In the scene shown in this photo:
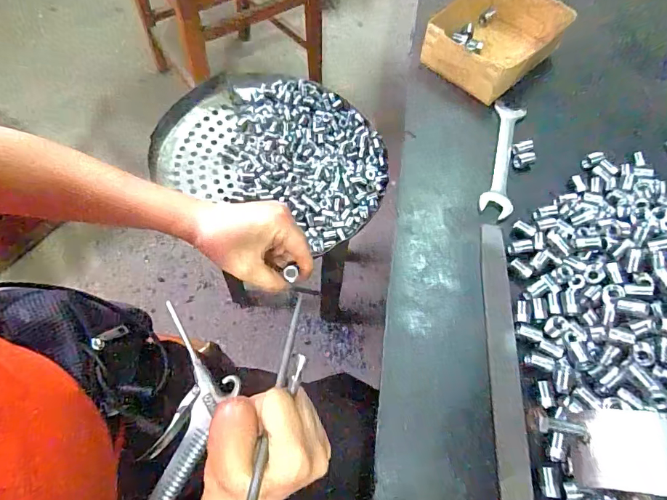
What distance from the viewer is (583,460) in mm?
171

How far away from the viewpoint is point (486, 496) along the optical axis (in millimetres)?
301

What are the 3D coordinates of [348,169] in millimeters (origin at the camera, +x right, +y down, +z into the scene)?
(25, -135, 684)

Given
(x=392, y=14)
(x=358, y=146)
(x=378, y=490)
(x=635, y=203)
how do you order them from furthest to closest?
1. (x=392, y=14)
2. (x=358, y=146)
3. (x=635, y=203)
4. (x=378, y=490)

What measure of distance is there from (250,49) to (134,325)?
4.329 feet

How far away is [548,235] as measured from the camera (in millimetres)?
402

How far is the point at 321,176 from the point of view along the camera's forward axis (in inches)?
26.51

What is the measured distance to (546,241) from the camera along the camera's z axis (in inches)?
15.67

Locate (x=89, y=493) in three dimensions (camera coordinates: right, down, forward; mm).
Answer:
(-205, 204, 343)

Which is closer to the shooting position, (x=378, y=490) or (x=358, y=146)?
(x=378, y=490)

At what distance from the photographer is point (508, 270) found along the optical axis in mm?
386

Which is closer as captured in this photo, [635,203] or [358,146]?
[635,203]

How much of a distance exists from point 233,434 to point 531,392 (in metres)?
0.237

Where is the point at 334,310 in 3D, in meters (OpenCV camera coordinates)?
(0.003, 0.145, 0.974)

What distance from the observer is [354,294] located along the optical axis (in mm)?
1004

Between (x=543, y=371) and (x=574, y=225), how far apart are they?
0.155 metres

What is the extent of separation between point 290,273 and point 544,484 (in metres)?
0.259

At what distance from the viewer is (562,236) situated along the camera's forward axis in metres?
0.401

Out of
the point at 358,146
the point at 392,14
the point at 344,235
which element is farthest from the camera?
the point at 392,14

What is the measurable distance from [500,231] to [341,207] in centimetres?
28.8

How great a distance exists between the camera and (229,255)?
351 mm

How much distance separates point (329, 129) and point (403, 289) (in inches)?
17.29

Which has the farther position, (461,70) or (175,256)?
(175,256)
